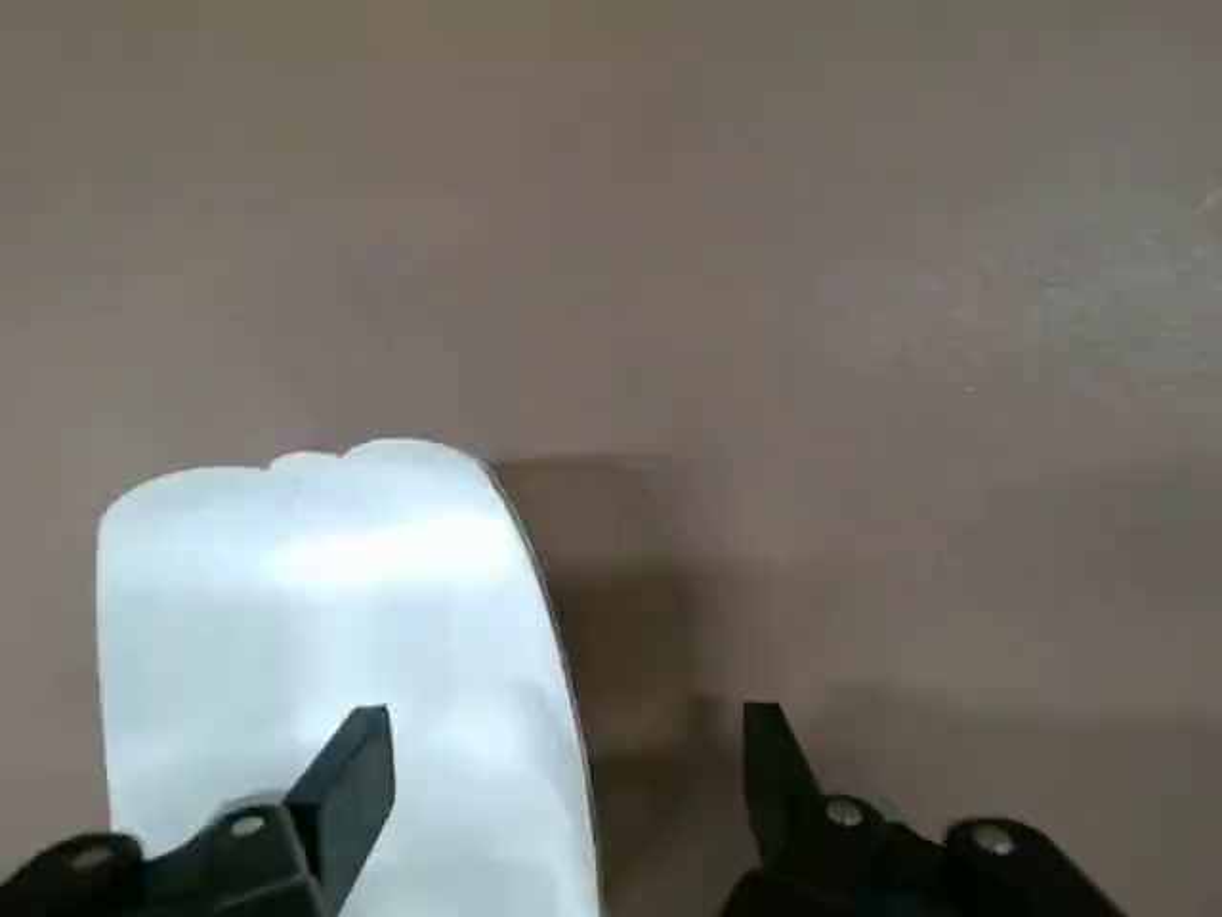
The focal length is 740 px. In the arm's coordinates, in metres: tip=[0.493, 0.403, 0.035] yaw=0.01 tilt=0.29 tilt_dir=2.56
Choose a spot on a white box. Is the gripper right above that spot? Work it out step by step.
White box: at (323, 650)
Spot straight below the gripper: (588, 705)
Offset right in the image ≈ -0.059 m
Offset up in the image ≈ 0.013 m
Image right, in the arm's axes = (cos(yaw), sin(yaw)) = (cos(0.01), sin(0.01)) = (1.000, 0.010)
Image up, in the arm's axes = (-sin(yaw), cos(yaw)) = (-0.010, 1.000)
Move = offset right * image right + offset up * image up = -0.059 * (1.000, 0.010) + 0.013 * (-0.010, 1.000) = (-0.059, 0.012) m
Target = tip + move = (0.493, 0.403) + (-0.059, 0.012) = (0.434, 0.415) m
Distance to move = sqrt((-0.059)^2 + 0.012^2) = 0.060 m
Lined up (within 0.02 m)? 0.060 >= 0.02, so no
